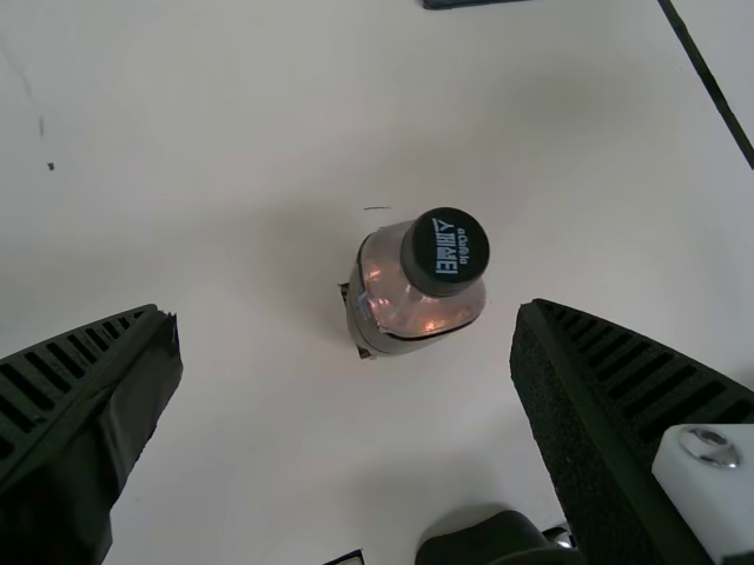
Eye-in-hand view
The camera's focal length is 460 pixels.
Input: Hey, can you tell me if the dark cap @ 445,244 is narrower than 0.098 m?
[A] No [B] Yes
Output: [B]
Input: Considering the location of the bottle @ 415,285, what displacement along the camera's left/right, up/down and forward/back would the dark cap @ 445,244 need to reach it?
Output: 0.013 m to the left, 0.019 m down, 0.011 m forward
